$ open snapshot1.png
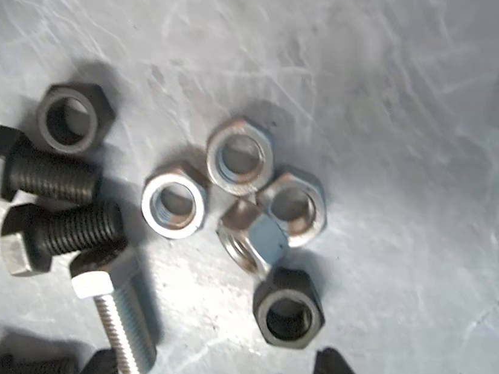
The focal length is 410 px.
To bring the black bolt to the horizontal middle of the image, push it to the right.
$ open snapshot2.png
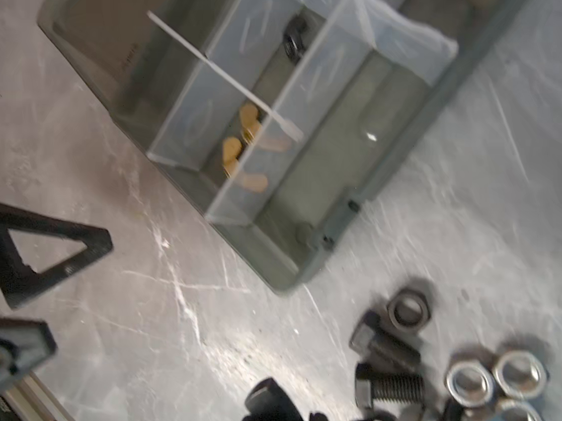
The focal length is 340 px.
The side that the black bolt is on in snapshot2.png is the right.
